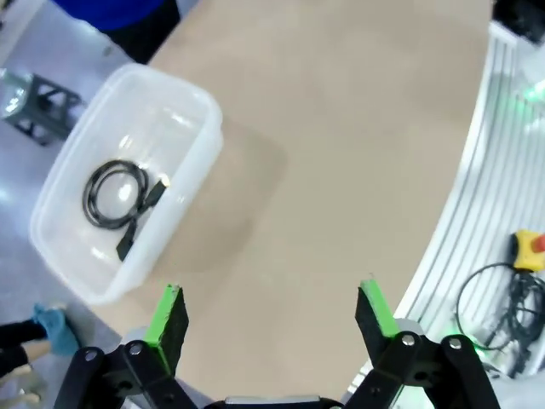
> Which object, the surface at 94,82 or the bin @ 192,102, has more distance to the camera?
The surface at 94,82.
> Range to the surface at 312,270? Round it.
About 44 centimeters.
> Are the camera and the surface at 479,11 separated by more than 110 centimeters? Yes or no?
No.
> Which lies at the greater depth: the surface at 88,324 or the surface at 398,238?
The surface at 88,324.
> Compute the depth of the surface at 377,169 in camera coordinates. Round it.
About 45 centimeters.
